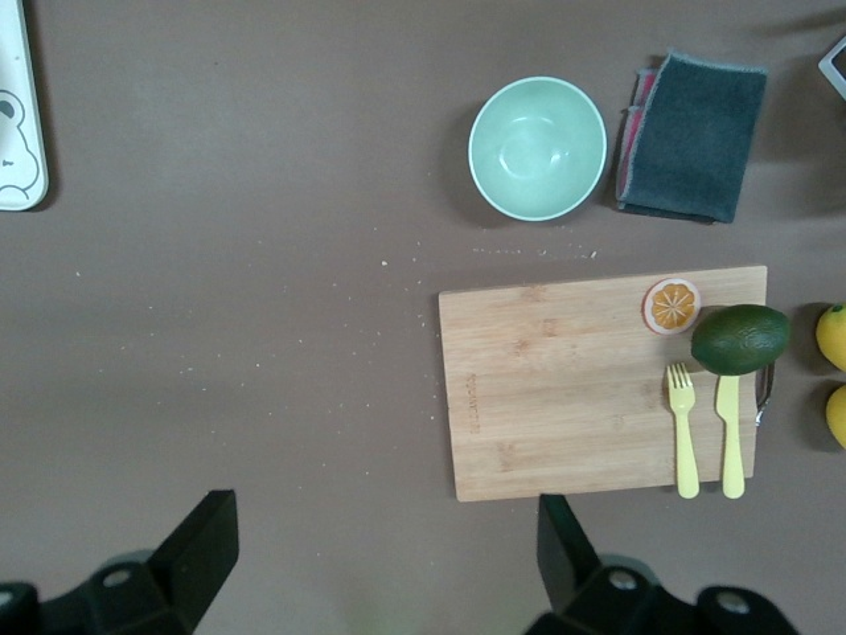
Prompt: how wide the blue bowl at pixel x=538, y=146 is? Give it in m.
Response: about 0.118 meters

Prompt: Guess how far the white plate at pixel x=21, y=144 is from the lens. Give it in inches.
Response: about 19.5 inches

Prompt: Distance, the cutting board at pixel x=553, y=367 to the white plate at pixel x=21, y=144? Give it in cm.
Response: about 57.1 centimeters

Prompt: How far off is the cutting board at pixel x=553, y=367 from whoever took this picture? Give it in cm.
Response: about 52.9 centimeters

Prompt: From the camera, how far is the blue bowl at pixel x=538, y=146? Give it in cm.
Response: about 47.9 centimeters

